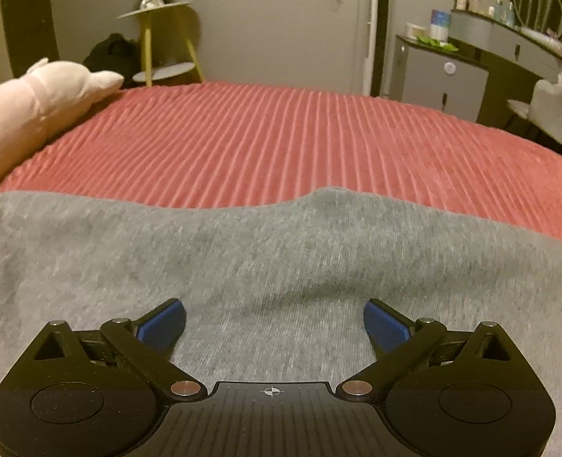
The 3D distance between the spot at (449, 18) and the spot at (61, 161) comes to 1.791 meters.
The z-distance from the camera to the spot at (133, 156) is 0.289 meters.
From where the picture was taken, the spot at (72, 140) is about 0.334 meters away.
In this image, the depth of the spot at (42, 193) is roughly 0.176 meters.
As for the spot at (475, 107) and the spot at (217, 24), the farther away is the spot at (217, 24).
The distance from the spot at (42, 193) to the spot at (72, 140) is 0.222 meters.
